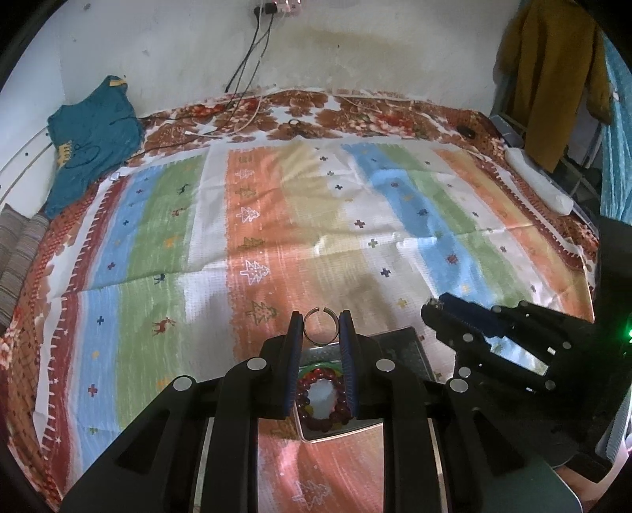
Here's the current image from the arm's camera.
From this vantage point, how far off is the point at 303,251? 37.0 centimeters
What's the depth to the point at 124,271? 30.9 centimeters
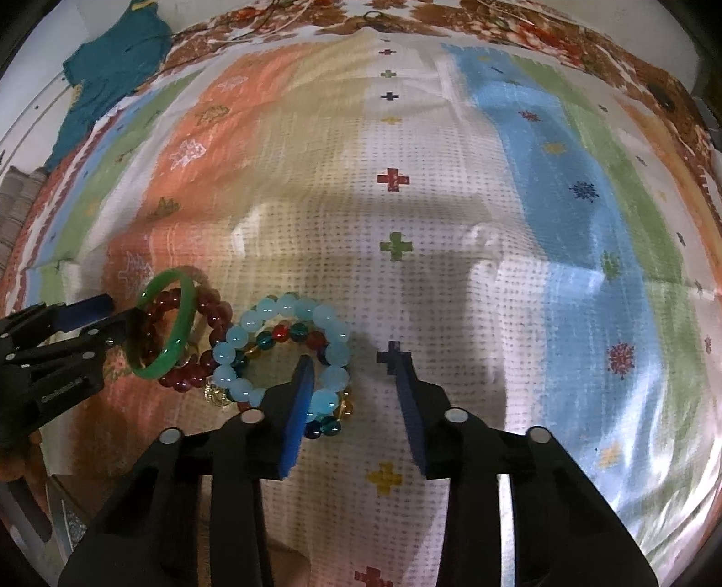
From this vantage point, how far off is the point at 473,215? 14.3 centimeters
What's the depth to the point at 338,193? 16.3 centimeters
